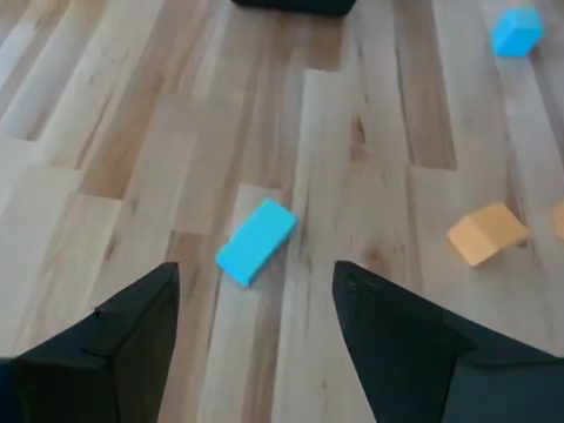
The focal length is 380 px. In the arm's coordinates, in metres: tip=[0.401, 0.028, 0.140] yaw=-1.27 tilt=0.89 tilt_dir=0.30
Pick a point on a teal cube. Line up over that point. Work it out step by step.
Teal cube: at (518, 34)
Going straight down, the gripper lands at: (246, 368)
Gap right in the picture ≈ 0.267 m
Gap up in the picture ≈ 0.292 m
Picture right, in the arm's axes = (cos(yaw), sin(yaw)) = (cos(-1.27), sin(-1.27)) = (0.296, -0.955)
Picture up, in the arm's axes = (-sin(yaw), cos(yaw)) = (0.955, 0.296)
Move = gap right × picture right + gap up × picture up = 0.267 × (0.296, -0.955) + 0.292 × (0.955, 0.296) = (0.358, -0.169) m
New position = tip + move = (0.401, 0.028) + (0.358, -0.169) = (0.759, -0.141) m
Length of the move = √(0.358² + (-0.169)²) = 0.396 m
Lined up to begin with (within 0.02 m)? 0.396 ≥ 0.02, so no
